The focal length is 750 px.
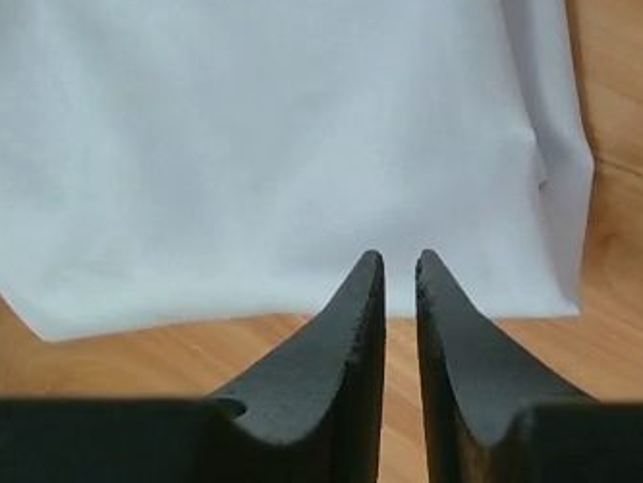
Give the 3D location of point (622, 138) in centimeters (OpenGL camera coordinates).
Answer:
(8.7, 3.0, -20.7)

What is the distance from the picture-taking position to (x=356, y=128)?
0.217 meters

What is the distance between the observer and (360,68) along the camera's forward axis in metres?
0.214

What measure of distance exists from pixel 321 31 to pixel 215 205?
0.066 meters

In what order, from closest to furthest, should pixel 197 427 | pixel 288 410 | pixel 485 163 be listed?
pixel 197 427
pixel 288 410
pixel 485 163

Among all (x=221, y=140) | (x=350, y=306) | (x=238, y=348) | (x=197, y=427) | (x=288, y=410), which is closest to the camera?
(x=197, y=427)

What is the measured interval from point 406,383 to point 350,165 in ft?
0.293

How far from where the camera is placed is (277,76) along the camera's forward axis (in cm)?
23.0

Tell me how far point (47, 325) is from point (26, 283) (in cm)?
1.9

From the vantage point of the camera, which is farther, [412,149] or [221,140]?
[221,140]

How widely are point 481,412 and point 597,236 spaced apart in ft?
0.528

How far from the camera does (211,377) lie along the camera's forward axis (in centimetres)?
31.5

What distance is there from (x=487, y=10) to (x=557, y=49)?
0.085 feet

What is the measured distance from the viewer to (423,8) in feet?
0.658

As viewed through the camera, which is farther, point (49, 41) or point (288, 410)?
point (49, 41)

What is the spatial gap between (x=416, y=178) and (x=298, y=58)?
0.052 metres

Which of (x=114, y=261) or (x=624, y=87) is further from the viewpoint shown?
(x=114, y=261)

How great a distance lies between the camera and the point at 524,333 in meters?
0.239

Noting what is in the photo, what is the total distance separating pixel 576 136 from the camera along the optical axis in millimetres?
208

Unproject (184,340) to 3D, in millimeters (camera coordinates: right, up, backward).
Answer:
(-55, -40, -318)

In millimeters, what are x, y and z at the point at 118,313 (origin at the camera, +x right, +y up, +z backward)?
(-73, -26, -284)

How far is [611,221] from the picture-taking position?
0.215 m

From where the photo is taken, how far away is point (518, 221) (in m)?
0.199
